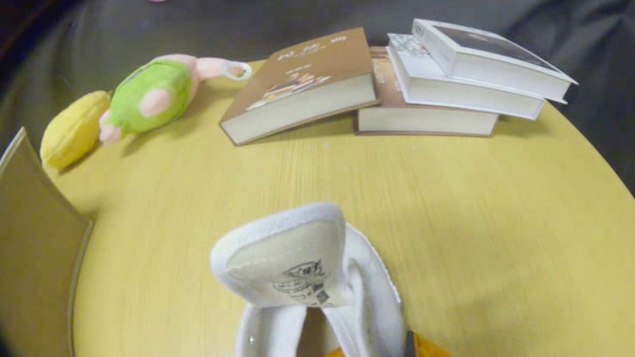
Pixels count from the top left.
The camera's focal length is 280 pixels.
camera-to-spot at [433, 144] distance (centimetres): 30.7
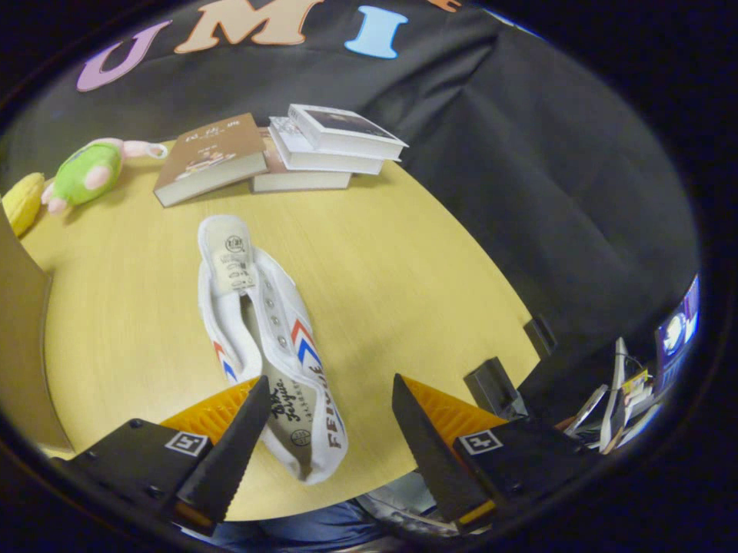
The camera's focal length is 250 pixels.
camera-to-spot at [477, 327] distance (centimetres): 33.9
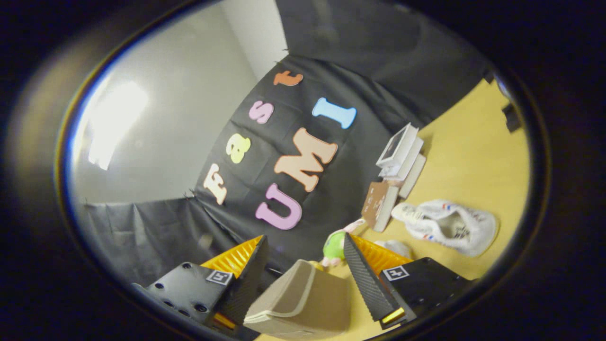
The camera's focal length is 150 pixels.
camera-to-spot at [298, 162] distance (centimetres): 103.7
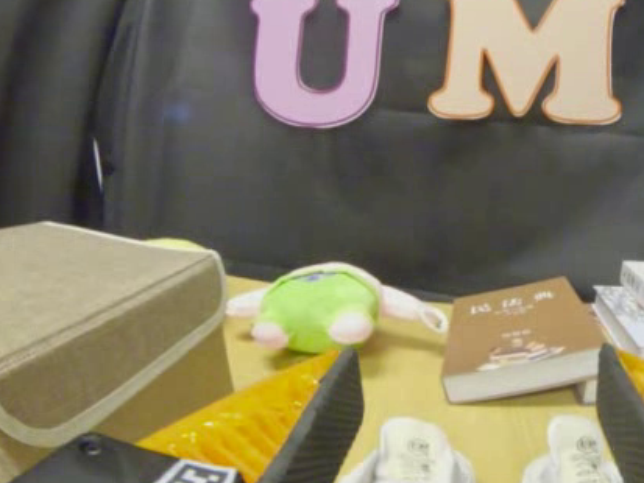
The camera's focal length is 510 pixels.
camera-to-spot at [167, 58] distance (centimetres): 102.7
